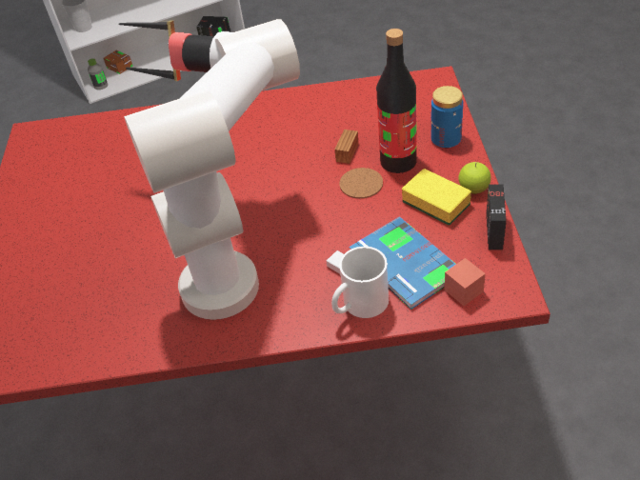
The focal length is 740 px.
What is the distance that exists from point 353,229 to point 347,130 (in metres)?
0.27

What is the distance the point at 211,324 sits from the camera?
1292 mm

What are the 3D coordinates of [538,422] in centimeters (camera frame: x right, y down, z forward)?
(53.7, 44.8, 179.2)

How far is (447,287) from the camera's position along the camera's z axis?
1276mm

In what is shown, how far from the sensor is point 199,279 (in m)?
1.27

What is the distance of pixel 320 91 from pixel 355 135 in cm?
22.9

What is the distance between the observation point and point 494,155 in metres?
2.48

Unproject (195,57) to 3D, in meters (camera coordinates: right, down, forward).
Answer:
(-0.215, -0.316, 1.295)

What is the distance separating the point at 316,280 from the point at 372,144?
39.1cm

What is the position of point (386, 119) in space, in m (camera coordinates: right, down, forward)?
(0.128, -0.232, 1.422)

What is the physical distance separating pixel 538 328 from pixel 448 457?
1.513ft

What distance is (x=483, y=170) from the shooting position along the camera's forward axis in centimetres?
141.1

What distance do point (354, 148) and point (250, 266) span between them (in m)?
0.39

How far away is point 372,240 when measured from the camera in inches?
53.94

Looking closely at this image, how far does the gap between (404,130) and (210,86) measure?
48.8 centimetres

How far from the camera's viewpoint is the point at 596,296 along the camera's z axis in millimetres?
2033

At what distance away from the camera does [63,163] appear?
64.55 inches

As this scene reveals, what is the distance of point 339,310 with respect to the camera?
1.24 meters

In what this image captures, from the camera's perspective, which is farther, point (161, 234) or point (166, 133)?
point (161, 234)
